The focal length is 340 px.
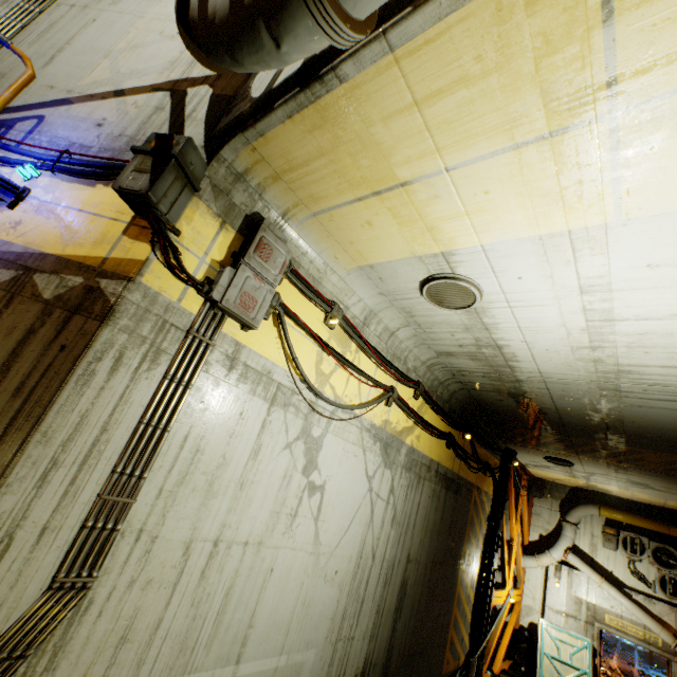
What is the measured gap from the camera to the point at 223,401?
3799 millimetres

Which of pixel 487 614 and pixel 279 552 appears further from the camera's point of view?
pixel 487 614

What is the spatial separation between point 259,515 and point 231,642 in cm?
136

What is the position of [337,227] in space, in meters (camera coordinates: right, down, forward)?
(-0.01, -1.42, 4.34)

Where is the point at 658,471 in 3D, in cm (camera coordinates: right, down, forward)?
(850, 353, 899)

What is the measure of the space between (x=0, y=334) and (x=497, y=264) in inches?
198

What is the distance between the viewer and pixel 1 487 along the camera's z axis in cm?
247

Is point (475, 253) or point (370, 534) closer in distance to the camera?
point (475, 253)

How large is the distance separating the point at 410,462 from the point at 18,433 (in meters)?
6.15

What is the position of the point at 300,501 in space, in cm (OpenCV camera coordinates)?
(-52, 226, 468)

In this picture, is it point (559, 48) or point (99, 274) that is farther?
point (99, 274)

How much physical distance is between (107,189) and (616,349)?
6.67 m

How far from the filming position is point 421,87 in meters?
2.56

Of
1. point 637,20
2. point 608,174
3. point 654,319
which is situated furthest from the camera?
point 654,319

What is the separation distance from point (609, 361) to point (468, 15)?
4981 mm

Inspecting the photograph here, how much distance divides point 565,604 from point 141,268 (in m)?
17.8

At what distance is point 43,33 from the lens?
15.9 ft

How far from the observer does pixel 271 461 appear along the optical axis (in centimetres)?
430

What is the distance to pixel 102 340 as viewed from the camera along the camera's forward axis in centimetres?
293

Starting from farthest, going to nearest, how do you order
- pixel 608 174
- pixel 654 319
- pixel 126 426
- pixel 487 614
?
pixel 487 614 → pixel 654 319 → pixel 126 426 → pixel 608 174

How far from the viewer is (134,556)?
3.13 m

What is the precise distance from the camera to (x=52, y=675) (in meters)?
2.69

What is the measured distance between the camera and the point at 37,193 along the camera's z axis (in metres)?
3.61
